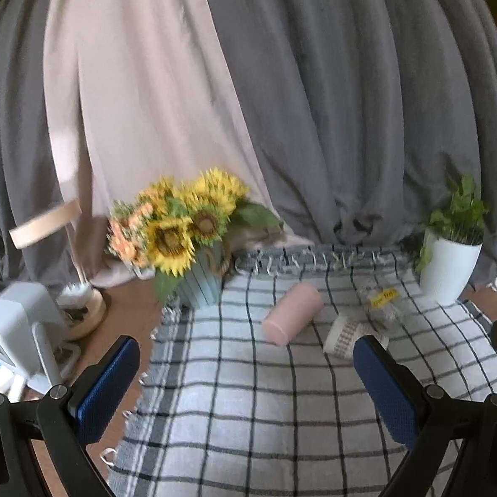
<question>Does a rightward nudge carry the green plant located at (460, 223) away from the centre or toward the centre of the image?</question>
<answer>away from the centre</answer>
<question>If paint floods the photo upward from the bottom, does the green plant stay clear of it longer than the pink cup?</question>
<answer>yes</answer>
